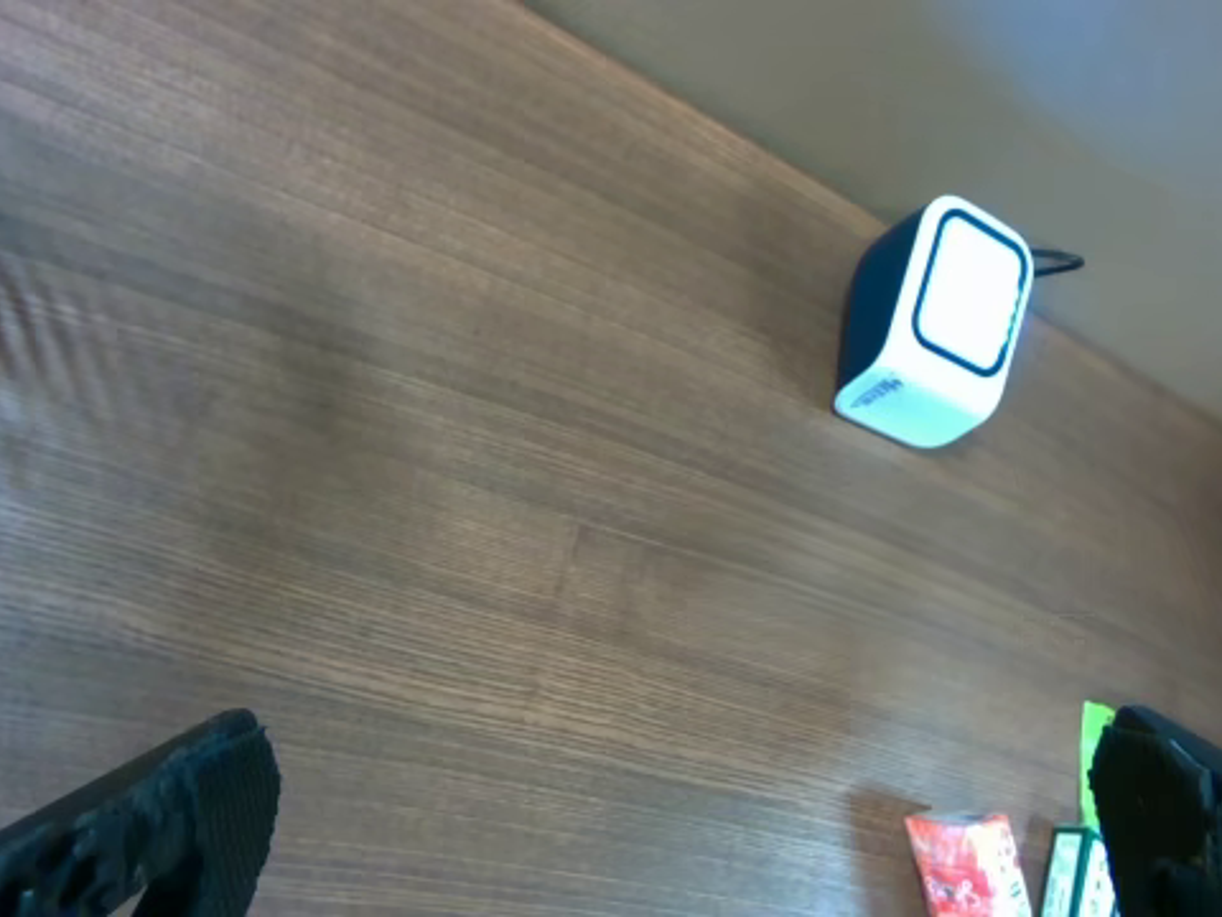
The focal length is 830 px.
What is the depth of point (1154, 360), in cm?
66.5
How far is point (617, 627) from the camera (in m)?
0.389
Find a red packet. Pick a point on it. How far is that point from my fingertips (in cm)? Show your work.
Where the fingertips would meet: at (680, 754), depth ≈ 9.5 cm
Red packet: at (968, 862), depth ≈ 40.0 cm
Forward = object depth − fingertip depth = 40.0 − 9.5 = 30.5 cm
Right of the fingertips ≈ 13.7 cm
Down from the fingertips ≈ 16.2 cm
Straight-line distance = √(forward² + right² + down²) = √(30.5² + 13.7² + 16.2²) = 37.2 cm
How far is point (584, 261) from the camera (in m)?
0.440
